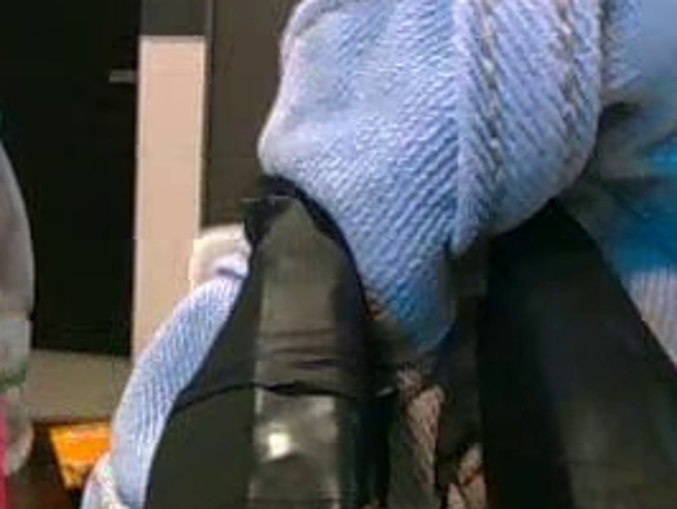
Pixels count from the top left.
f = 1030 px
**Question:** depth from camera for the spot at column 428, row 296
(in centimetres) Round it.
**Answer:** 8cm

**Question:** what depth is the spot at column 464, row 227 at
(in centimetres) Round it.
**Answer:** 8cm

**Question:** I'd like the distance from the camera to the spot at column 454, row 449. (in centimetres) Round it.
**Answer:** 10cm

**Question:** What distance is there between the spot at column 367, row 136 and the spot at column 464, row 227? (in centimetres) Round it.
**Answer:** 1cm

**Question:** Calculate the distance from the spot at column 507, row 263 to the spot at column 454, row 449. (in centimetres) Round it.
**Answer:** 3cm

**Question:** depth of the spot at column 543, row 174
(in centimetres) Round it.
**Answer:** 8cm

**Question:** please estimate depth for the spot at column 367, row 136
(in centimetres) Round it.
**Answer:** 8cm

